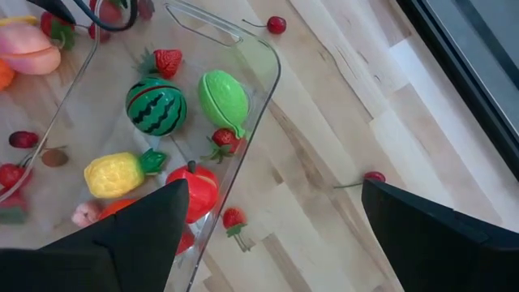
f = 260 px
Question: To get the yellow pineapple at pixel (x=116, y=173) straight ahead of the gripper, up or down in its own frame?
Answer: Down.

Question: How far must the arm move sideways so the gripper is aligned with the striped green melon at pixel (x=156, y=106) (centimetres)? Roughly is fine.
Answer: 11 cm left.

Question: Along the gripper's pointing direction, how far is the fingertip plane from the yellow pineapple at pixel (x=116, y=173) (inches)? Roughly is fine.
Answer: 6 in.

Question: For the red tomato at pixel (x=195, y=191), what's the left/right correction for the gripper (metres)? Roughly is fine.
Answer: 0.07 m left.

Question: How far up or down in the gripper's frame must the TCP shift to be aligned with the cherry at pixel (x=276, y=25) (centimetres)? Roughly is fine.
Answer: 8 cm up.

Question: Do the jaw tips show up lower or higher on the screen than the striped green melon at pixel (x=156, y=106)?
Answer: Lower.

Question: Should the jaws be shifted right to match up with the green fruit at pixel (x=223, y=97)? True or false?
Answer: False.

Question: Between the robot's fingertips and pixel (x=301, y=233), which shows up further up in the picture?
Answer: The robot's fingertips.

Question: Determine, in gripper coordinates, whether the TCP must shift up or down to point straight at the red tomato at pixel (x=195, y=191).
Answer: Down.

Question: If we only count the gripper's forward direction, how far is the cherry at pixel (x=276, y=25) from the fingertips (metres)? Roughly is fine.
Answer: 0.27 m.

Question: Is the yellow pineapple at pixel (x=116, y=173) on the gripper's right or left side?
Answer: Left.

